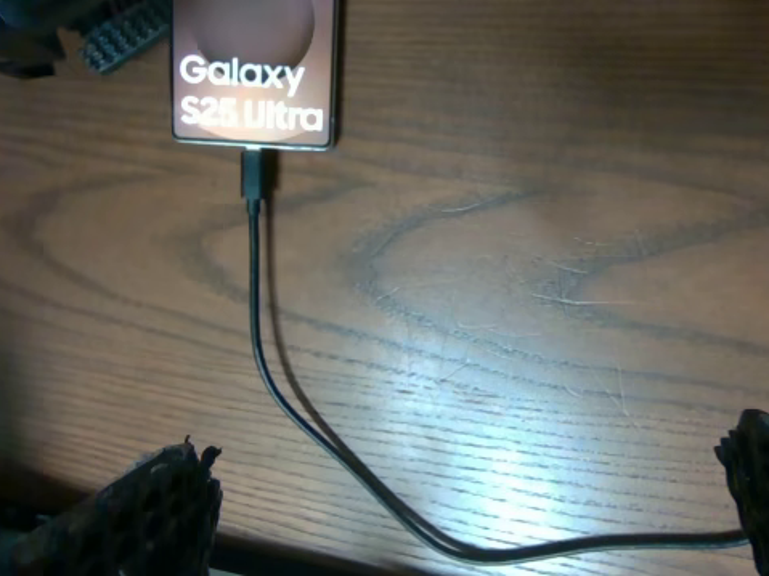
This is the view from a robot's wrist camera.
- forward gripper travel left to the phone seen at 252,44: 20.1 cm
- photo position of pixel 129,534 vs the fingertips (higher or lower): lower
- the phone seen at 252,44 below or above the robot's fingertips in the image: above
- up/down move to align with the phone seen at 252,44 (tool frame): 7.3 cm up
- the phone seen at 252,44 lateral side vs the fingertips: left
